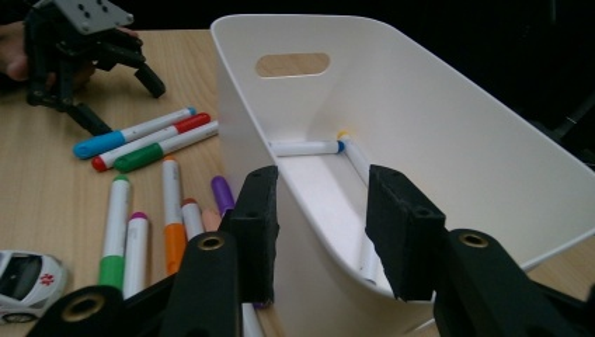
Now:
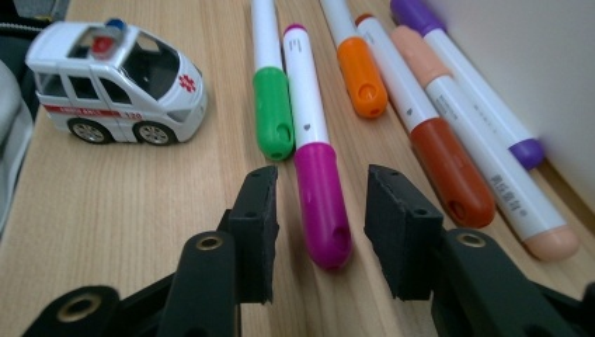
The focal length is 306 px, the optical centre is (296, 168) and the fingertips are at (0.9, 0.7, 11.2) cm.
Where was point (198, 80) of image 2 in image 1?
[57, 272]
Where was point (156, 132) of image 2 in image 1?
[21, 317]
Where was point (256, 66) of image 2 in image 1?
[104, 252]
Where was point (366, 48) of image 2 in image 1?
[182, 229]
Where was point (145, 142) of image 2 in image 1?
[12, 322]
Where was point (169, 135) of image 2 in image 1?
[30, 316]
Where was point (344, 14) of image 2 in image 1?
[173, 201]
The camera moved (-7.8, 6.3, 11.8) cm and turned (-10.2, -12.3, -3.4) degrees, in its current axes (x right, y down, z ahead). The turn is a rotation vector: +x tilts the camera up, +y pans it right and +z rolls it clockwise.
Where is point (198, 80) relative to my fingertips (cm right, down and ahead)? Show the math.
Same point in image 1: (57, 272)
Lens distortion: small
Corrected for the turn = (57, 272) rotated by (10.2, 12.3, 3.4) degrees = (152, 195)
Disparity in y = 195 - 80 = 115 px
Pixels from centre = 195 - 168 = 27 px
Depth = (focal length * move down - pixels from centre * move ahead) / disparity = (306 * 6.3 - 27 * 11.8) / 115 = (1927.8 - 318.6) / 115 = 1609.2 / 115 = 14.0 cm
Right of the camera = (x - centre x) * depth / focal length = (198 - 296) * 14.0 / 306 = -4.5 cm
Down from the camera = (y - centre y) * depth / focal length = (80 - 168) * 14.0 / 306 = -4.0 cm
Offset = (right, down, depth) - fingertips = (-4.5, -4.0, 14.0) - (0.9, 0.7, 11.2) = (-5.4, -4.7, 2.8) cm
Would the fingertips close on that exact spot? no
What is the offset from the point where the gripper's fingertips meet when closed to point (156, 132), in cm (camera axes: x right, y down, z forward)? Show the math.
Same point in image 1: (21, 317)
Lens distortion: small
Corrected for the turn = (21, 317) rotated by (10.2, 12.3, 3.4) degrees = (128, 227)
Disparity in y = 227 - 132 = 95 px
Pixels from centre = 227 - 168 = 59 px
Depth = (focal length * move down - pixels from centre * move ahead) / disparity = (306 * 6.3 - 59 * 11.8) / 95 = (1927.8 - 696.2) / 95 = 1231.6 / 95 = 13.0 cm
Right of the camera = (x - centre x) * depth / focal length = (156 - 296) * 13.0 / 306 = -5.9 cm
Down from the camera = (y - centre y) * depth / focal length = (132 - 168) * 13.0 / 306 = -1.5 cm
Offset = (right, down, depth) - fingertips = (-5.9, -1.5, 13.0) - (0.9, 0.7, 11.2) = (-6.8, -2.2, 1.8) cm
Would the fingertips close on that exact spot? no
